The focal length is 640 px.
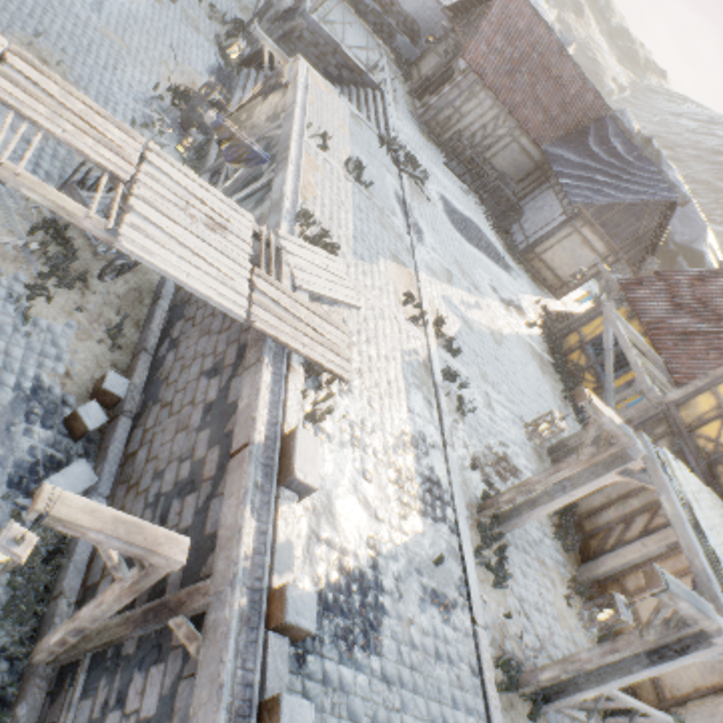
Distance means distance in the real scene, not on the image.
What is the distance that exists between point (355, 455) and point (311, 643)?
2.87m

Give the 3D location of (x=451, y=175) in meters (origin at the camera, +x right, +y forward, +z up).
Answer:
(3.50, 23.85, 7.30)

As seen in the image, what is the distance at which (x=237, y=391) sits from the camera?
9.50m

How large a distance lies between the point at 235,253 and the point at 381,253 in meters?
5.62

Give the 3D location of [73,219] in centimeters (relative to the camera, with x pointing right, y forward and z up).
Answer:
(-348, 760, 176)

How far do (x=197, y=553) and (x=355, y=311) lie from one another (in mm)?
5487

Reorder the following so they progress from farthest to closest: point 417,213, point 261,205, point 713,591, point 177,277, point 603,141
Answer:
point 603,141, point 417,213, point 261,205, point 713,591, point 177,277

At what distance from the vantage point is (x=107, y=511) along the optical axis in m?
6.29

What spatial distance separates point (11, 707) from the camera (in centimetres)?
803

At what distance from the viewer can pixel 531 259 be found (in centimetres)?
2452

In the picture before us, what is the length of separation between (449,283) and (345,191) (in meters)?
4.00

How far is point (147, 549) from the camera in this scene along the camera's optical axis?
638cm

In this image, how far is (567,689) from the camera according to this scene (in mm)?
9817

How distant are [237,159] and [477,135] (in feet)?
49.0

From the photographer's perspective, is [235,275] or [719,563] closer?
[235,275]

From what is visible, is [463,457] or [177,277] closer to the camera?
[177,277]

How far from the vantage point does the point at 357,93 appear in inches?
888

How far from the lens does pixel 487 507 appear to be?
38.0 ft

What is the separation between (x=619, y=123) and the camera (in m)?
26.3

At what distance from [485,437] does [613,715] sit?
16.1 ft

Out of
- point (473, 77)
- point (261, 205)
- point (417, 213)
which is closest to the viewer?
point (261, 205)

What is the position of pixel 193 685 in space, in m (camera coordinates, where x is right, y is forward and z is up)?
(-1.63, 6.89, -3.07)

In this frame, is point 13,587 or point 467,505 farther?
point 467,505
